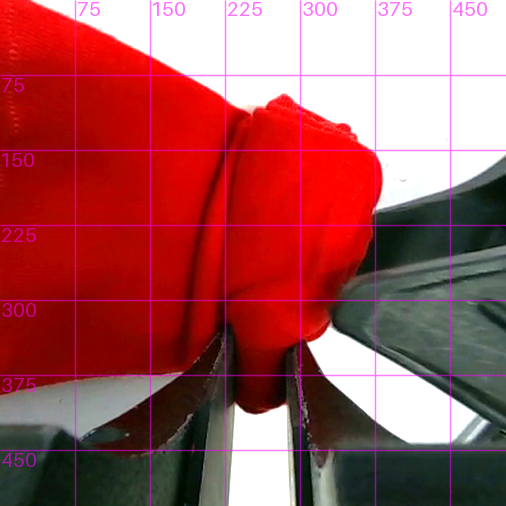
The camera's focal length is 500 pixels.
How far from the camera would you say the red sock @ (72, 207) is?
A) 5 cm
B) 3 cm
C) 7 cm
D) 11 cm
D

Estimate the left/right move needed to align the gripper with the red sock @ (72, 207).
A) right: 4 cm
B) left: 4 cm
B

